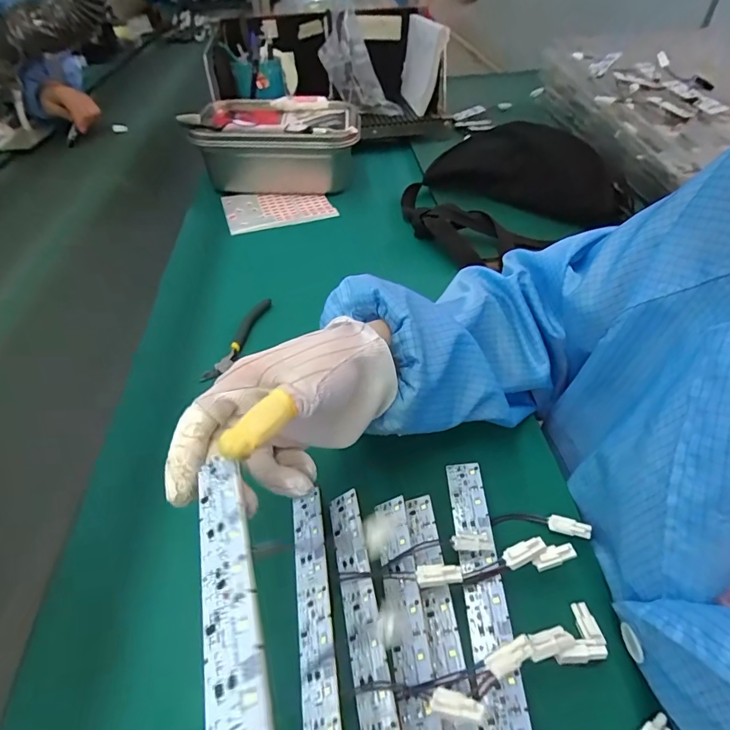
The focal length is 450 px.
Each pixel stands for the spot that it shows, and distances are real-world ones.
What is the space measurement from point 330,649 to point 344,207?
0.57 meters

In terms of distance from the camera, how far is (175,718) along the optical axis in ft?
0.89

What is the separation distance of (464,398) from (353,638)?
6.67 inches

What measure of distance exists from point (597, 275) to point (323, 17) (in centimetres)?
86.6

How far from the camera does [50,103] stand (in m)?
0.88

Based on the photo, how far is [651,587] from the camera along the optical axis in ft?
0.72

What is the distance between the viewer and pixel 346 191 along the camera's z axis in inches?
27.26

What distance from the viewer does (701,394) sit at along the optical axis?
0.20m

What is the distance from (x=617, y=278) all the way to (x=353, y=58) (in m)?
0.73

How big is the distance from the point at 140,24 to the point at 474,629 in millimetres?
2459

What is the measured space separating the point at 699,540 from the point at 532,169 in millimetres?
550

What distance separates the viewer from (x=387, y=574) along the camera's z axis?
0.28 m

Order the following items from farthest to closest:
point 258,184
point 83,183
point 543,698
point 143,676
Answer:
point 83,183 → point 258,184 → point 143,676 → point 543,698

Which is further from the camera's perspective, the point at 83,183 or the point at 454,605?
the point at 83,183

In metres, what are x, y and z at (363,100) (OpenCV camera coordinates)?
(-0.003, -0.516, 0.870)

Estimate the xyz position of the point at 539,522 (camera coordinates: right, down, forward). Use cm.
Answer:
(12.3, 11.1, 31.5)

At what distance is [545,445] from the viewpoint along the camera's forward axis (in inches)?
14.94

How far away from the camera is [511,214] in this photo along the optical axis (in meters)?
0.64

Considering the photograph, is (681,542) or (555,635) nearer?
(681,542)

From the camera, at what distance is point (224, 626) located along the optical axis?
0.543ft

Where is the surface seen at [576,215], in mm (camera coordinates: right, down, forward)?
(291, -206, 613)

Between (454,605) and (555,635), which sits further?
(454,605)

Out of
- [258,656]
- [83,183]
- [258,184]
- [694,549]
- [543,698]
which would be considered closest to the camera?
[258,656]
